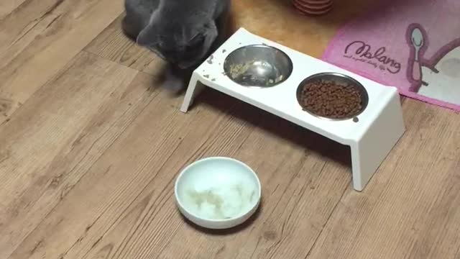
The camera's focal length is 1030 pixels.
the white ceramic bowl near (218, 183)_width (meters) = 0.14
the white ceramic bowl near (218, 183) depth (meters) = 1.71
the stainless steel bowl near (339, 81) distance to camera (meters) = 1.79
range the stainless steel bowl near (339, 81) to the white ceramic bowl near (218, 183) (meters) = 0.28
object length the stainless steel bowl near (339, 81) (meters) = 0.12
